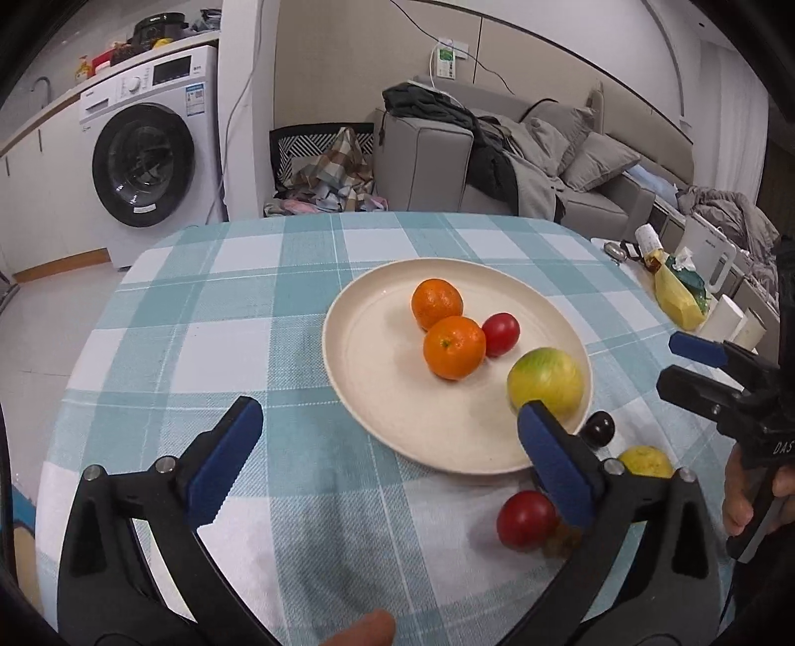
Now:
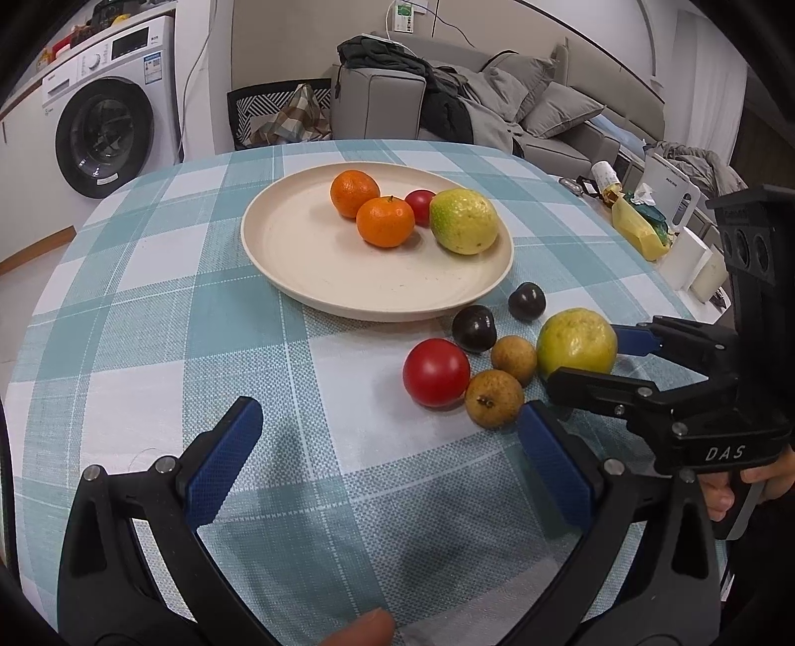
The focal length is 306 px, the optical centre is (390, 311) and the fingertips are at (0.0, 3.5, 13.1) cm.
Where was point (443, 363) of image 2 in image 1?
[532, 511]
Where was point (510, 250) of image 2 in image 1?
[588, 392]
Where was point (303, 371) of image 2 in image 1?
[401, 519]
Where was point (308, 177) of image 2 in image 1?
[383, 275]
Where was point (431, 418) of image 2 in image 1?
[520, 557]
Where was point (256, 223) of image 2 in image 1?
[335, 336]
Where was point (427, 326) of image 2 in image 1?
[515, 477]
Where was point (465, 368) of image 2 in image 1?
[552, 513]
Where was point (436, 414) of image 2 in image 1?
[524, 553]
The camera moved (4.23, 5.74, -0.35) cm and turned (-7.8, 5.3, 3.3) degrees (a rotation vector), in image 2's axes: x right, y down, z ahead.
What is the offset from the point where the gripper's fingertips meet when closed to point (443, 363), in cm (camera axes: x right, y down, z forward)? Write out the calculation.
In image 1: (532, 511)
Lens distortion: too large to triangulate
Estimated depth ≈ 13.5 cm
Right of the camera = (x - centre x) × depth / focal length = (443 - 390) × 13.5 / 306 = 2.3 cm
Down from the camera = (y - centre y) × depth / focal length = (363 - 311) × 13.5 / 306 = 2.3 cm
Offset = (right, down, depth) - fingertips = (2.3, 2.3, 13.5) - (0.0, 3.5, 13.1) = (2.3, -1.2, 0.4) cm
Between the fingers? maybe
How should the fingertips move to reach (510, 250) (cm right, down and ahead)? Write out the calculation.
In image 1: (588, 392)
Lens distortion: too large to triangulate
Estimated depth ≈ 20.4 cm
Right of the camera ≈ 8.6 cm
Down from the camera ≈ -4.3 cm
Offset = (right, down, depth) - fingertips = (8.6, -4.3, 20.4) - (0.0, 3.5, 13.1) = (8.6, -7.8, 7.3) cm
Between the fingers? no
